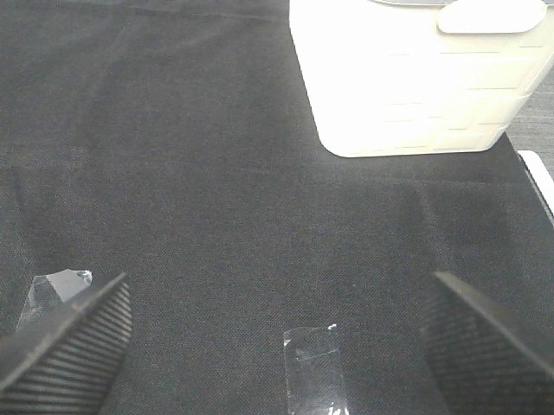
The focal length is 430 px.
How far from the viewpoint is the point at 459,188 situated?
494mm

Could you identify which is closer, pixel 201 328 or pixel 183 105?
pixel 201 328

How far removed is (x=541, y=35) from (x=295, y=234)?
0.917ft

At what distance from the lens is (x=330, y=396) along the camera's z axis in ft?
1.123

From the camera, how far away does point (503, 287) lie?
41.6 cm

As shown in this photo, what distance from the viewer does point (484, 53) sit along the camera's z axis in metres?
0.384

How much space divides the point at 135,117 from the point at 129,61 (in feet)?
0.378

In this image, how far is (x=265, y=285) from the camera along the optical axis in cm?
40.0

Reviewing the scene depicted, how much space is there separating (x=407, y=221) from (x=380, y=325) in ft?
0.406

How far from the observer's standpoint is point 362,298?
0.399 meters

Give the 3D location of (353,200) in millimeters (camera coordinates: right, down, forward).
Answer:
(83, 8, 473)

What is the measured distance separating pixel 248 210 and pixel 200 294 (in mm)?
104

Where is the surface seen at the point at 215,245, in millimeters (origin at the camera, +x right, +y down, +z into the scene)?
(-60, 52, 422)

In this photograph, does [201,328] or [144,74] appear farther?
[144,74]

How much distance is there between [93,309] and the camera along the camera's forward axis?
10.0cm

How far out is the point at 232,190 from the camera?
0.468 metres

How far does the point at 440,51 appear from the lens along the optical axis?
14.81 inches

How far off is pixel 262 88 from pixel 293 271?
27.7 cm

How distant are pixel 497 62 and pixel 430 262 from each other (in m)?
0.196

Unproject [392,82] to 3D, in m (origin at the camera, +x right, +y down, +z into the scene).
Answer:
(0.107, -0.102, 0.404)
